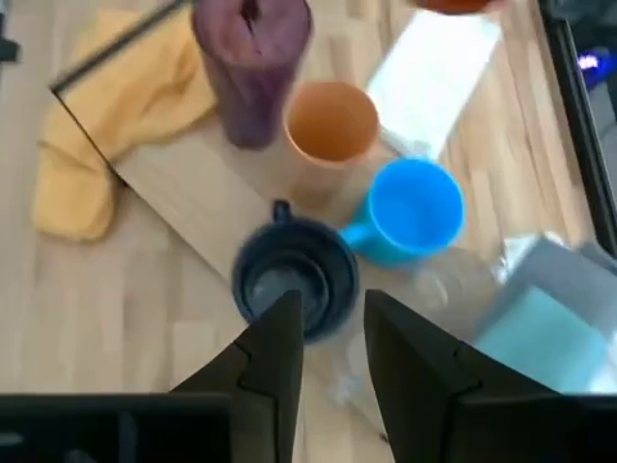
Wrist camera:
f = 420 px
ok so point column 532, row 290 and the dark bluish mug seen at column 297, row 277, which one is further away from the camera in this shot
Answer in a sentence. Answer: I think the dark bluish mug seen at column 297, row 277.
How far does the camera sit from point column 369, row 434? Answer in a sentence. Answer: It's 0.439 m away.
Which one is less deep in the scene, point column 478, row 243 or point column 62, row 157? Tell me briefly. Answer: Point column 62, row 157, by the look of it.
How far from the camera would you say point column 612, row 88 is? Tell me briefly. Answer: Around 1.747 m.
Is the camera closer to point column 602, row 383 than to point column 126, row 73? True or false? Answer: True
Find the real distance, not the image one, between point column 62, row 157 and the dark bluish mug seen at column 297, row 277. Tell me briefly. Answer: About 0.283 m, straight-line.
